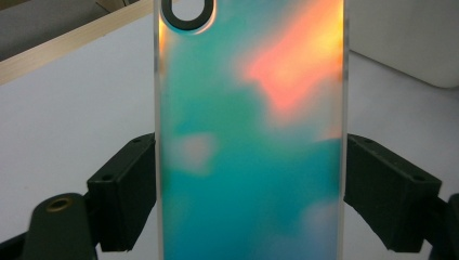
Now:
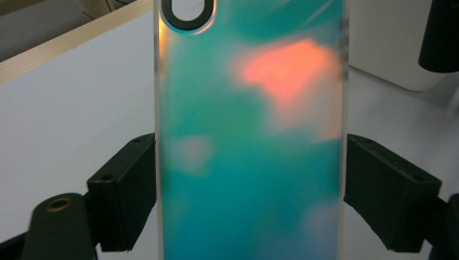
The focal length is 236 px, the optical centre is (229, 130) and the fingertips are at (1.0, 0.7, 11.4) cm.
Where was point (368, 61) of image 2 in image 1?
[391, 55]
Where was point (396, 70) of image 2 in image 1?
[422, 66]
